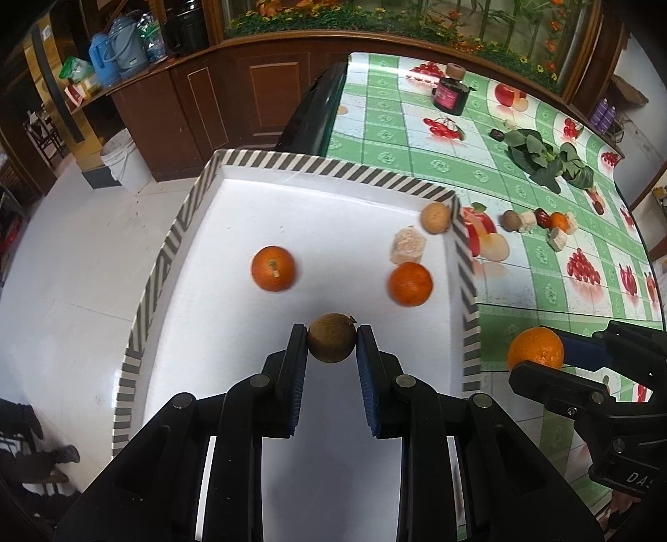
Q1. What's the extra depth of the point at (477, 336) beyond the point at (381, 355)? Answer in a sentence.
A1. The distance from the camera to the point at (477, 336) minus the distance to the point at (381, 355) comes out to 54mm.

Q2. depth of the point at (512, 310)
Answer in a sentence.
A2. The camera depth at the point at (512, 310) is 195mm.

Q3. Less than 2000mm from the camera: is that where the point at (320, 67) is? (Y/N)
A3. Y

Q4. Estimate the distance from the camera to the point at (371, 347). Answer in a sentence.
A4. From the viewpoint of this photo, the point at (371, 347) is 100mm away.

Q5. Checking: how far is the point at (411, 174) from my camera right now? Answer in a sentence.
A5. The distance between the camera and the point at (411, 174) comes out to 267mm.

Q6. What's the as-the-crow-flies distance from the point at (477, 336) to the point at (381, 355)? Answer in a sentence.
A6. The 3D distance between the point at (477, 336) and the point at (381, 355) comes to 96mm.

